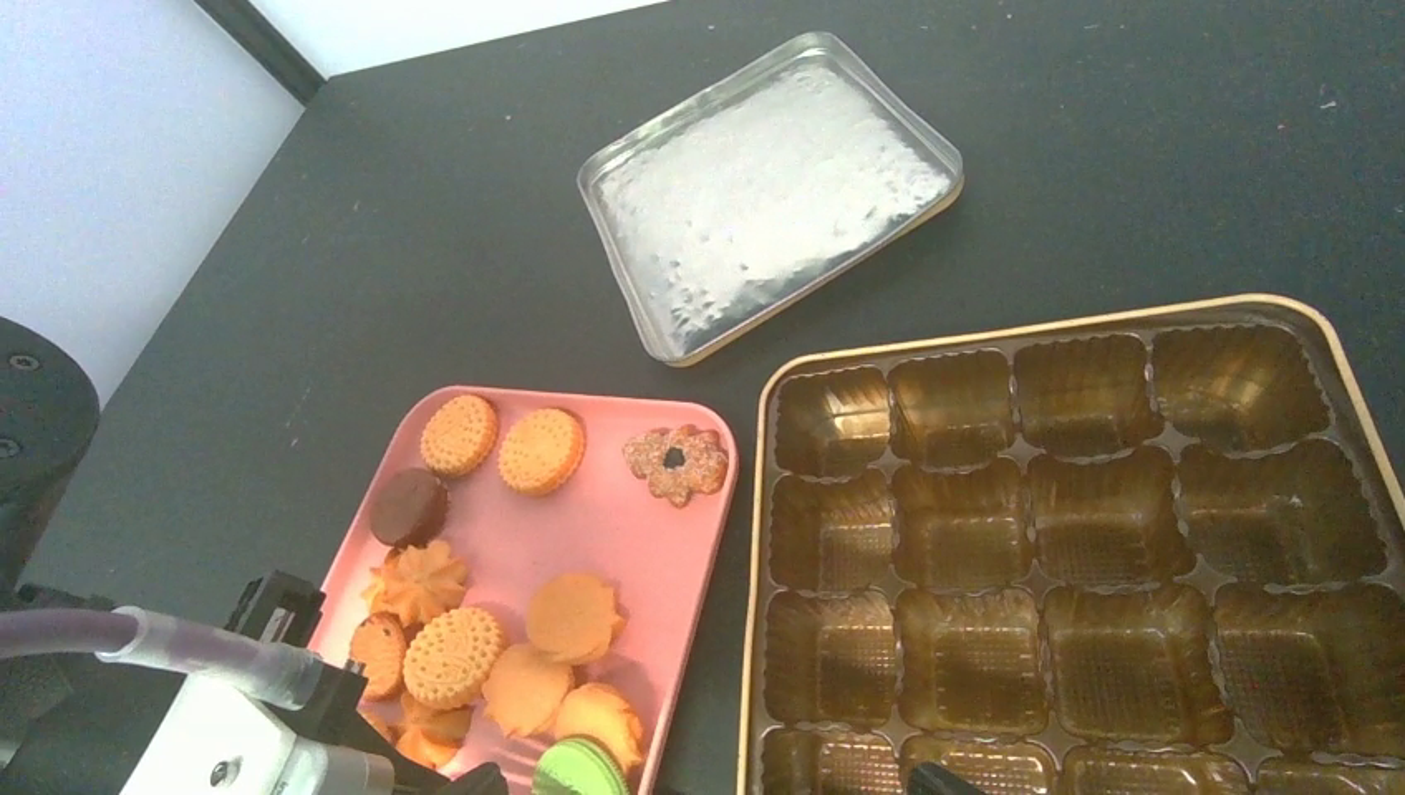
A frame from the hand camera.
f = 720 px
**Question:** If I push the dark brown cookie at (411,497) from its right side, will it move toward the centre or away from the centre of the photo?
**Answer:** Away from the centre.

**Question:** If this image were displayed normally, would the dark brown cookie show up on the right or left half?
**Answer:** Left.

